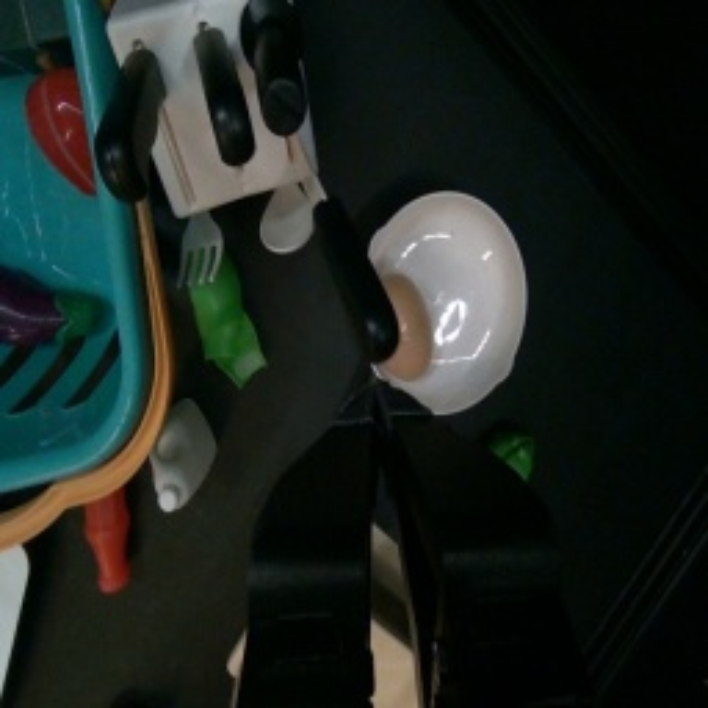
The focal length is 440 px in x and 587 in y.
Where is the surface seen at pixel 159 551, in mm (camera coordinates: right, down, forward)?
(-151, 115, 331)

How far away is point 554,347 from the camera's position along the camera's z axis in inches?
13.19

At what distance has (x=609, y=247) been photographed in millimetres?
326

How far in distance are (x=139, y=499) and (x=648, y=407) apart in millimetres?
404

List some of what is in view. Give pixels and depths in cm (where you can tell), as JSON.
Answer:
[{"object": "paring knife", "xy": [358, 272]}, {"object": "white knife holder", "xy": [200, 112]}, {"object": "white bowl", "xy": [452, 291], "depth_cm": 30.7}]

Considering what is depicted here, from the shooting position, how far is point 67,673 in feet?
1.116

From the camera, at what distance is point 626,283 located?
0.332 meters

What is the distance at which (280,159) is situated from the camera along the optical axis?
0.189m

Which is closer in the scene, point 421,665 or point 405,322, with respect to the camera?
point 421,665

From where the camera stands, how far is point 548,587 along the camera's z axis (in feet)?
0.233

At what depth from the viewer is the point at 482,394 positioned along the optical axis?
306mm

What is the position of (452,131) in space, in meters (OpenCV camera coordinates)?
(0.067, -0.116, 0.302)

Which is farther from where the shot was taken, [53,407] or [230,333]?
[230,333]

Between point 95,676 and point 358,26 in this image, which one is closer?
point 358,26

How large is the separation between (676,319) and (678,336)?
11 mm

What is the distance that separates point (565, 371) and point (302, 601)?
320 millimetres

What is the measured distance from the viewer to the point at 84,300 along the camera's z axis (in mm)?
278

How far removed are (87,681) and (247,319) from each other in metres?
0.260
